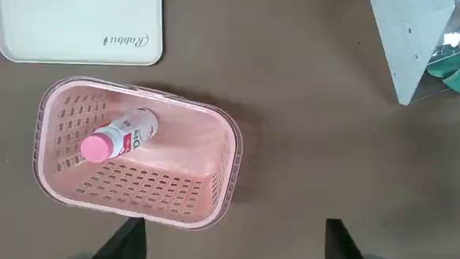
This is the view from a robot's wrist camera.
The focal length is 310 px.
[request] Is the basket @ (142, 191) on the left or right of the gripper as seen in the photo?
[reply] left
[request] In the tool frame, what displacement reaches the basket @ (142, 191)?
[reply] 19.5 cm left, then 11.7 cm down, then 36.8 cm forward
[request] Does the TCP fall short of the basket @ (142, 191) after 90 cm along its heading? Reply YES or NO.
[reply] NO
